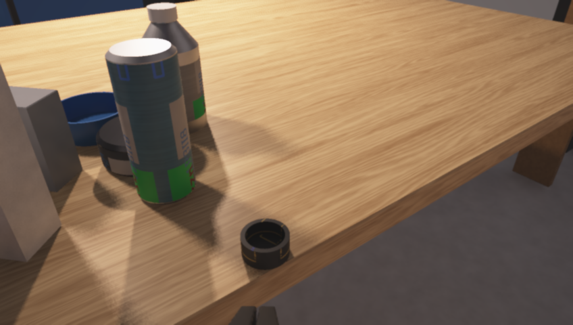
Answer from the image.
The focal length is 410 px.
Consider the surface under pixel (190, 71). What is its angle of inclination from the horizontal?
about 90 degrees
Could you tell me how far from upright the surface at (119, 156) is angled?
about 0 degrees
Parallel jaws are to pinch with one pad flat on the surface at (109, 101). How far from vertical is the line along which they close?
about 82 degrees
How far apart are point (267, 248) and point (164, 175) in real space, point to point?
about 0.11 metres
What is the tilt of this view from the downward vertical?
about 58 degrees
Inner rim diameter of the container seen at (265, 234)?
about 0.03 metres
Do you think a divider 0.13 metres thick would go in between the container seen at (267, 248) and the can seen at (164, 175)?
no
